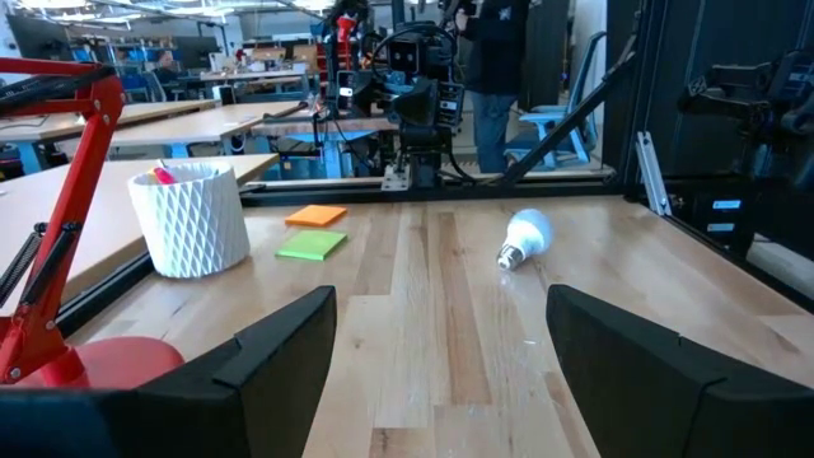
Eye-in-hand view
The white lightbulb is approximately 49 mm in width.
The distance between the lens and the white lightbulb is 493 mm.
